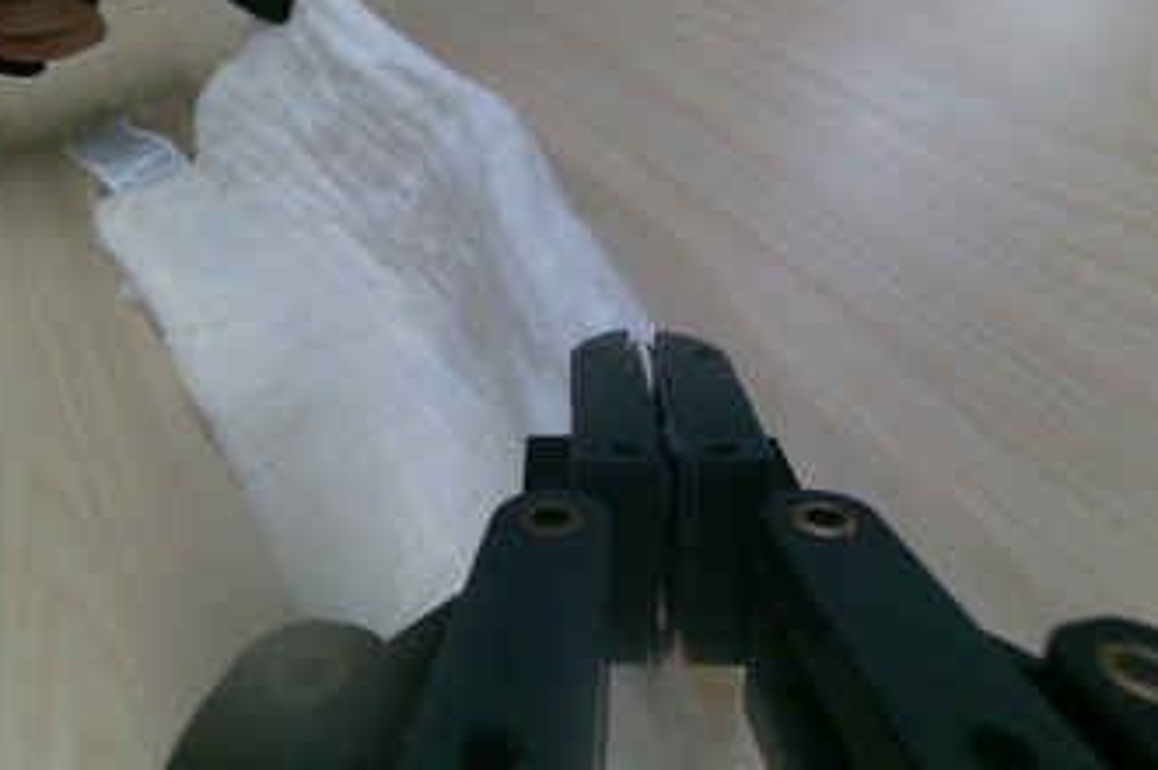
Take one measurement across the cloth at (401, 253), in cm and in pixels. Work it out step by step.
Physical size ~ 12.3 cm
Endpoints: (227, 458), (516, 120)
Size in the image = sqrt((516 - 227)**2 + (458 - 120)**2) = 445 px
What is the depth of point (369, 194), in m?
0.240
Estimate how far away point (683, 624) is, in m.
0.079
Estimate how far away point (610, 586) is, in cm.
6.3
